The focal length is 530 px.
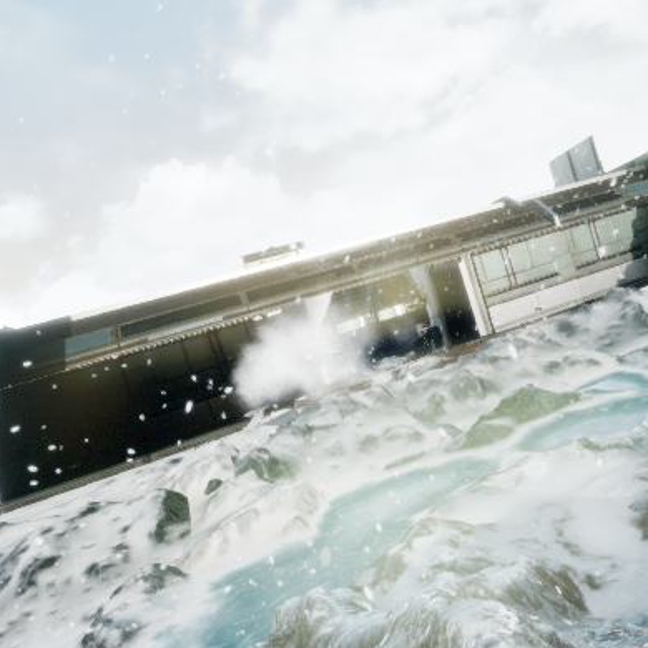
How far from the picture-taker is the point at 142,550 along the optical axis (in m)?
8.59

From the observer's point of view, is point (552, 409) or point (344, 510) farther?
point (552, 409)

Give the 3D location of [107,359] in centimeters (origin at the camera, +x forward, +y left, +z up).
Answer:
(1493, 561, -98)

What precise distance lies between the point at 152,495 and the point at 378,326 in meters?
16.2

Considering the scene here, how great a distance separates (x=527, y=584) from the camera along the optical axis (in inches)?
152

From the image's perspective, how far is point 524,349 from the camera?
1308cm

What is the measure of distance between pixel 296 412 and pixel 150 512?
551cm

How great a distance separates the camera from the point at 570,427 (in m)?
9.16

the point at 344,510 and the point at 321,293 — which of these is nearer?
the point at 344,510

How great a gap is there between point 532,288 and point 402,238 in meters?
4.98

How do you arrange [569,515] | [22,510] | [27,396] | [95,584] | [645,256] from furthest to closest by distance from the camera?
[645,256] → [27,396] → [22,510] → [95,584] → [569,515]

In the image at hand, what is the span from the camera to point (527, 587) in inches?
151

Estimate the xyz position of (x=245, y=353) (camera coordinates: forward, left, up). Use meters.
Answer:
(15.49, 2.15, -0.85)

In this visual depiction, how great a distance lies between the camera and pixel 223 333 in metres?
15.4

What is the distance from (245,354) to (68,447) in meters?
4.98

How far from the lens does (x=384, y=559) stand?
5342mm

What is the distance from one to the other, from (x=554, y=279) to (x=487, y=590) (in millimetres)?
15380

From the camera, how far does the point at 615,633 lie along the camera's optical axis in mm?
3152

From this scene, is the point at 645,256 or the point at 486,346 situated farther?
the point at 645,256

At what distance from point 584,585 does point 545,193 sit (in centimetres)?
1960

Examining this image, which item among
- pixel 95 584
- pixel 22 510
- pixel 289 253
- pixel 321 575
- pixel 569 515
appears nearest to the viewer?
pixel 569 515

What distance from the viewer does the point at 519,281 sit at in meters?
17.0

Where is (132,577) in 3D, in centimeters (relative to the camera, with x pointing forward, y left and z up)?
(780, 265, -359)
